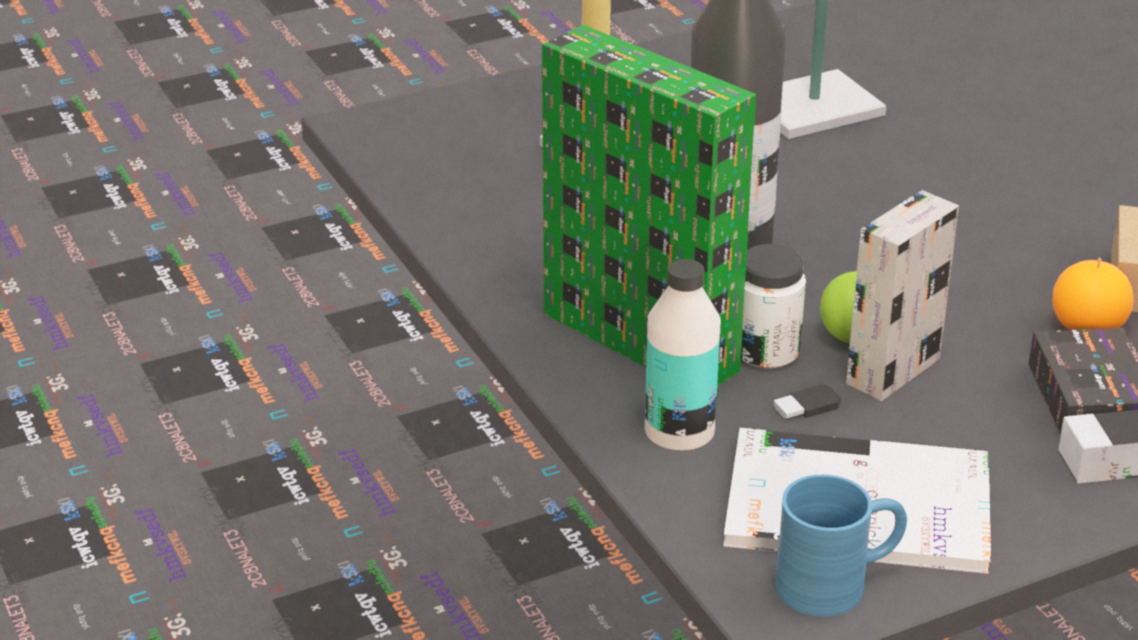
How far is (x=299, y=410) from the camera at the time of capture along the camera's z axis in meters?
2.98

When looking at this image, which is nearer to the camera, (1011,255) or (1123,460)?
(1123,460)

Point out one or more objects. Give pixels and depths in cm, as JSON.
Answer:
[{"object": "mug", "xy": [829, 555], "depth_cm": 151.1}]

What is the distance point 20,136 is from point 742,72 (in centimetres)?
218.4

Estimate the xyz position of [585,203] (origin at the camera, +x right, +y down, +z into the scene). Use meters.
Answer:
(0.015, -0.104, 1.784)

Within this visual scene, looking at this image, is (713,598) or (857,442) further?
(857,442)

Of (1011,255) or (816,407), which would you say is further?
(1011,255)

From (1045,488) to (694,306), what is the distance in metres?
0.33

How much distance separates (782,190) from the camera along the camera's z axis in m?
2.09

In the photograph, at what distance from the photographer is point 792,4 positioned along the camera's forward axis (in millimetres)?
4160

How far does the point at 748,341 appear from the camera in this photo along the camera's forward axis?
5.923 feet

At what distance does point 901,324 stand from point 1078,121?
1.909 ft

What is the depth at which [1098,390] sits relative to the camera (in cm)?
172.9

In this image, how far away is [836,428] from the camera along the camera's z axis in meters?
1.75

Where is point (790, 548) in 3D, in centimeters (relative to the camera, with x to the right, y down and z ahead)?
(16.8, 17.4, 152.6)

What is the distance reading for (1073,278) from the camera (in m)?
1.83

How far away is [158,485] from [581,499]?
23.48 inches

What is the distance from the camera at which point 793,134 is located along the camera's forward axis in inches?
85.64
